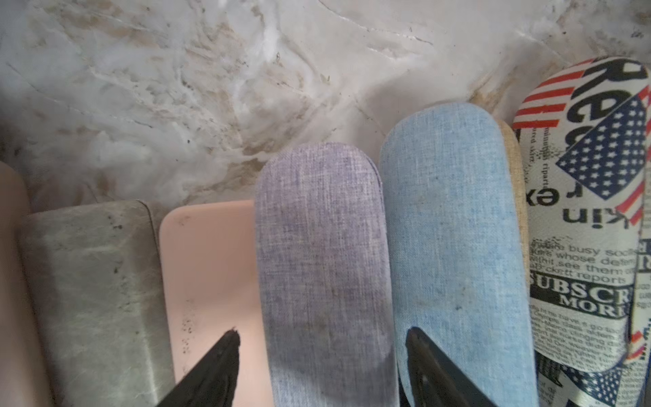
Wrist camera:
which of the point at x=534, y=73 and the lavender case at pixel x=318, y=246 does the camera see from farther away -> point at x=534, y=73
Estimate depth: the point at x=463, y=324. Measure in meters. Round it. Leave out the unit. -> 0.10
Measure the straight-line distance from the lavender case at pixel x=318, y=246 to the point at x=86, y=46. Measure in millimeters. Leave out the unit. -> 203
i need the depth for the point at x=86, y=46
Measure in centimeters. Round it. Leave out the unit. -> 15
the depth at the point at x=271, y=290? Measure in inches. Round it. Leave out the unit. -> 4
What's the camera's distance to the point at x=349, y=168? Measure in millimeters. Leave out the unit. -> 88
